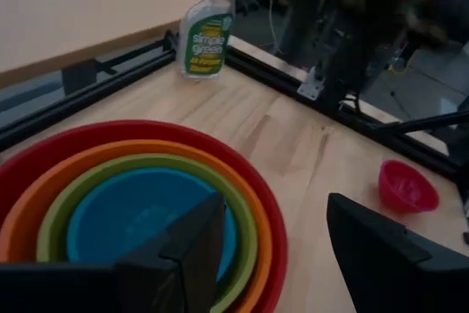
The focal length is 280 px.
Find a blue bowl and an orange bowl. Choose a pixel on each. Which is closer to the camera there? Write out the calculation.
Blue bowl: pixel (137, 203), depth ≈ 30.9 cm
Orange bowl: pixel (16, 243), depth ≈ 20.5 cm
Compare the depths: 20.5 < 30.9
Closer: orange bowl
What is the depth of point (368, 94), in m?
3.03
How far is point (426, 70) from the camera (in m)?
4.29
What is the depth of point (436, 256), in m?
0.06
